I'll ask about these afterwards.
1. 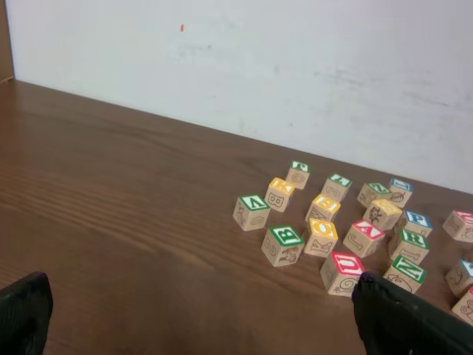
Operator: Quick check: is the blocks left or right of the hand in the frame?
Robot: right
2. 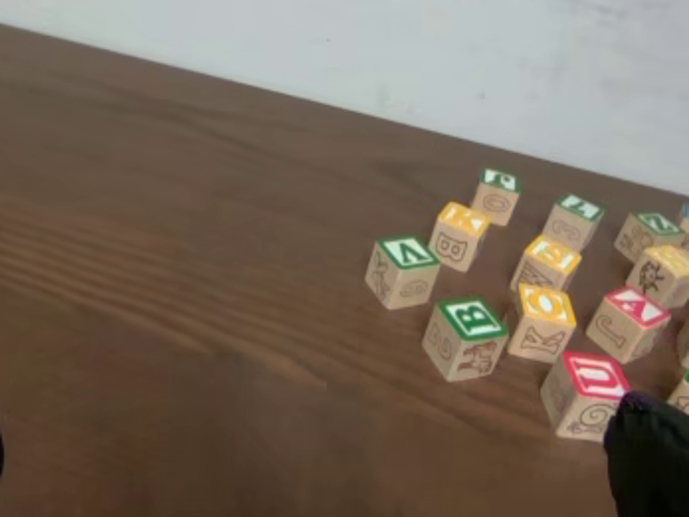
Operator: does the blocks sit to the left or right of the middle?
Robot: right
